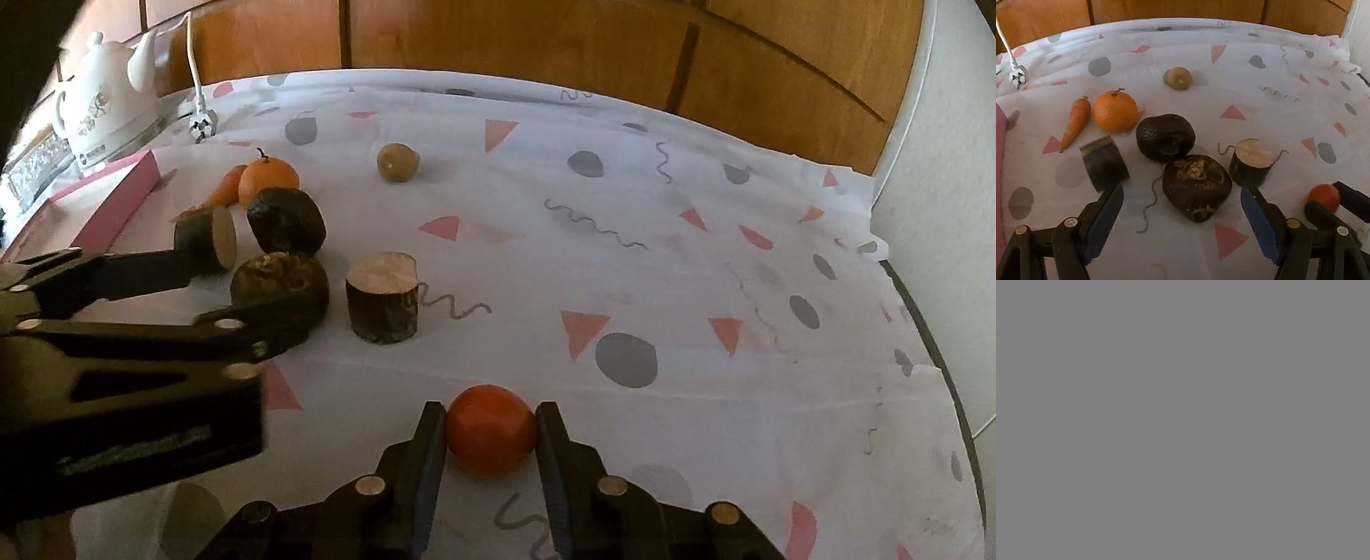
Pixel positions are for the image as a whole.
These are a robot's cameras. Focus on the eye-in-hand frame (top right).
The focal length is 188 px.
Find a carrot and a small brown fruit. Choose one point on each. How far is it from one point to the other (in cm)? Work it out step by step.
Carrot: at (1076, 119), depth ≈ 15.7 cm
Small brown fruit: at (1178, 78), depth ≈ 20.5 cm
Gap in the image plane ≈ 10.7 cm
Depth gap = 20.5 - 15.7 = 4.8 cm
Total distance = √(gap in the image plane² + depth gap²) = √(10.7² + 4.8²) = 11.7 cm
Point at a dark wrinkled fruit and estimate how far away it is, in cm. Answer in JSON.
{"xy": [1195, 190], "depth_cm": 11.1}
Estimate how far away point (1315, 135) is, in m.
0.179
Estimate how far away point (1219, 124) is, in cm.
18.1
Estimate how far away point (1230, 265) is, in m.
0.097
